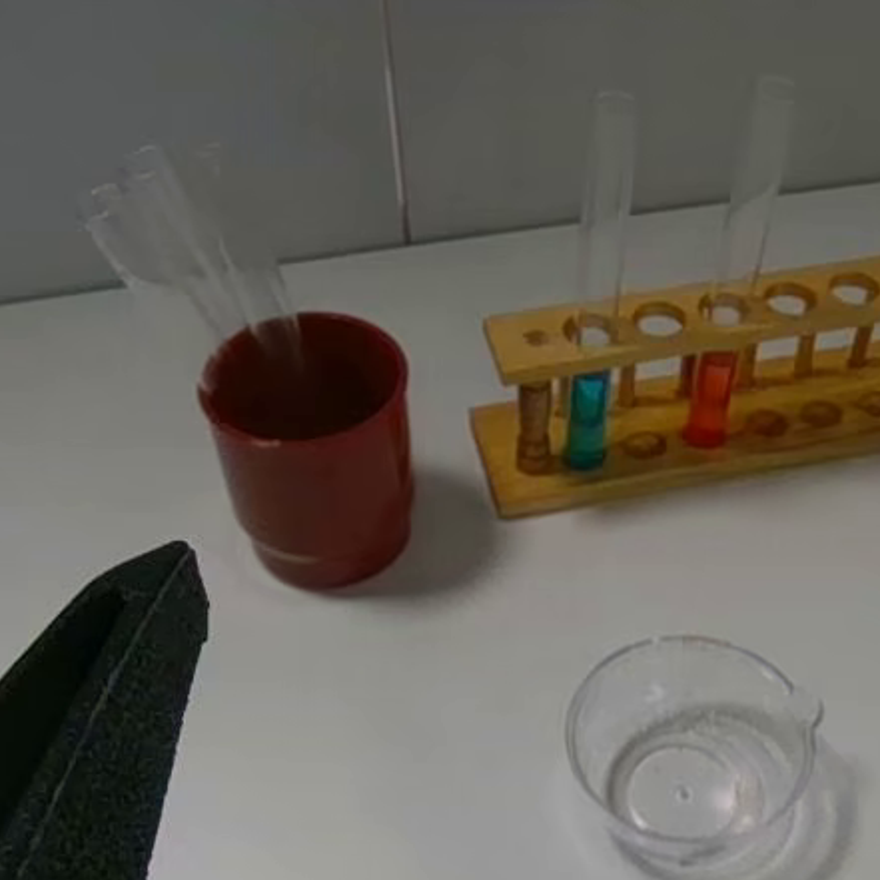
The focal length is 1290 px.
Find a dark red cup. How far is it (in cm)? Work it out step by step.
Pixel: (288, 463)
Opposite edges: (225, 479), (405, 424)
Span in the image = sqrt((405 - 225)^2 + (479 - 424)^2) = 188 px
Real span ≈ 7.4 cm
Depth = focal length * real span / span in the image = 1290 * 7.4 / 188 = 50.8 cm
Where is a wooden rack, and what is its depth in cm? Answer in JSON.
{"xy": [865, 358], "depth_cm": 61.3}
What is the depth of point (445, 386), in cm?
61.6
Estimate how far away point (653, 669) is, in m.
0.51
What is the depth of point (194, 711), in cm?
50.1
